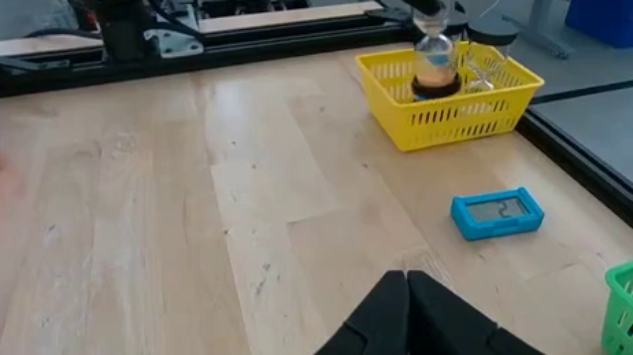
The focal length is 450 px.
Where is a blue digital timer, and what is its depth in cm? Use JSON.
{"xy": [498, 214], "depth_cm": 34.3}
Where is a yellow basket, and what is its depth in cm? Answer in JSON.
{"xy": [466, 115], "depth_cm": 40.8}
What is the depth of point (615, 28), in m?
2.64
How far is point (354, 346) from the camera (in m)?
0.07
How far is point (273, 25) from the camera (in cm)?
62.6
